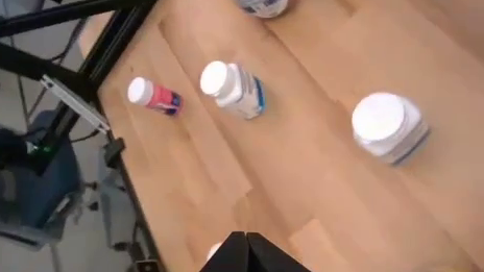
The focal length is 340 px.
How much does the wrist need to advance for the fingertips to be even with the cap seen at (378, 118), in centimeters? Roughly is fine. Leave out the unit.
17

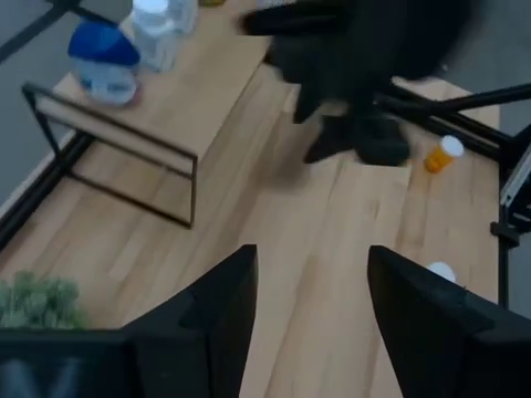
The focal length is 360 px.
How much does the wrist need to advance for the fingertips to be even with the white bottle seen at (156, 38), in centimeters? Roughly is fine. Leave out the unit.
37

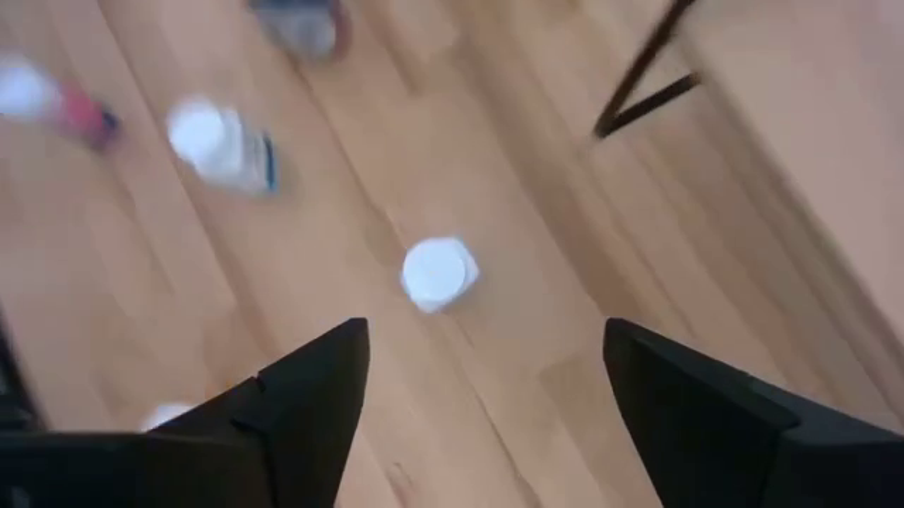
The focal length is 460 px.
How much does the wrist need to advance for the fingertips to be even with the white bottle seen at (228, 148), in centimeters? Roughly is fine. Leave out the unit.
23

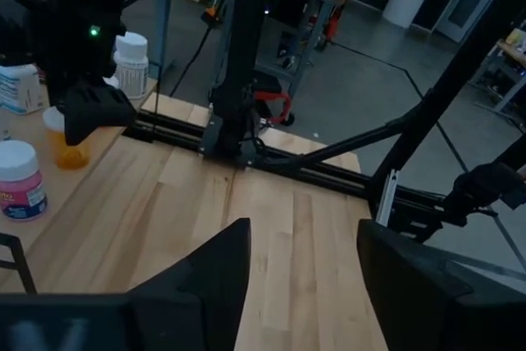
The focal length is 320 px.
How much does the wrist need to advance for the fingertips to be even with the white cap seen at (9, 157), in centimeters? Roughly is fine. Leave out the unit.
18

